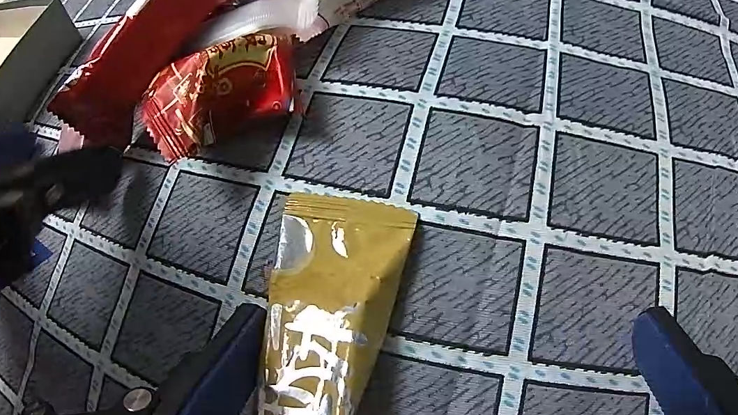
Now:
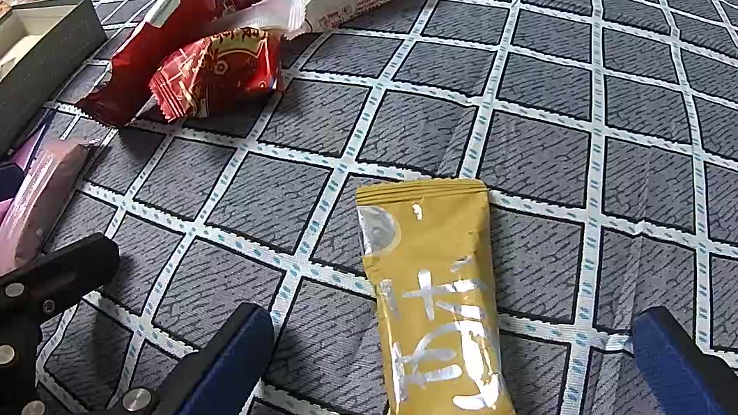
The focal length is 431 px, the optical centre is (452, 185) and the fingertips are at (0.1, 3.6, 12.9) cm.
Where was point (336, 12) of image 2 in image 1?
[354, 1]
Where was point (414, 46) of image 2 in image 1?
[451, 43]
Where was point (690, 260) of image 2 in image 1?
out of view
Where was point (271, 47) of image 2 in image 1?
[282, 56]
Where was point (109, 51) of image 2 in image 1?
[87, 54]
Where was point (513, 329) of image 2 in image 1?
[597, 384]
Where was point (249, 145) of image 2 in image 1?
[274, 181]
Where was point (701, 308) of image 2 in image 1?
out of view
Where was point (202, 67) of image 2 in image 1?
[201, 91]
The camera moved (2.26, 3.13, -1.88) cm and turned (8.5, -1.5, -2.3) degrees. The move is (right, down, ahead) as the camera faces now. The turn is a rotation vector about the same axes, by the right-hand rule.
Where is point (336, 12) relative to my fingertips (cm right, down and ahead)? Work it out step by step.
In image 1: (354, 1)
Lens distortion: large, but it mostly cancels out here
Corrected for the turn = (354, 1) rotated by (-8.5, 1.5, 2.3) degrees = (376, 70)
Shift in y = 70 - 12 = 58 px
Pixels from centre = 70 - 185 = -115 px
Depth = (focal length * move down - pixels from centre * move ahead) / shift = (431 * 3.13 - (-115) * (-1.88)) / 58 = (1349.03 - 216.2) / 58 = 1132.83 / 58 = 19.5 cm
Right of the camera ~ -5.7 cm
Down from the camera ~ -8.5 cm
From the fingertips = (right, down, depth) - fingertips = (-5.7, -8.5, 19.5) - (0.1, 3.6, 12.9) = (-5.8, -12.1, 6.6) cm
Is that point where the fingertips would close? no
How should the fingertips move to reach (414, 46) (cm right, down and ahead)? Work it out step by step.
In image 1: (451, 43)
Lens distortion: small
Corrected for the turn = (451, 43) rotated by (-8.5, 1.5, 2.3) degrees = (466, 111)
Shift in y = 111 - 46 = 65 px
Pixels from centre = 111 - 185 = -74 px
Depth = (focal length * move down - pixels from centre * move ahead) / shift = (431 * 3.13 - (-74) * (-1.88)) / 65 = (1349.03 - 139.12) / 65 = 1209.91 / 65 = 18.6 cm
Right of the camera ~ -1.7 cm
Down from the camera ~ -6.3 cm
From the fingertips = (right, down, depth) - fingertips = (-1.7, -6.3, 18.6) - (0.1, 3.6, 12.9) = (-1.8, -9.9, 5.7) cm
Is that point where the fingertips would close? no
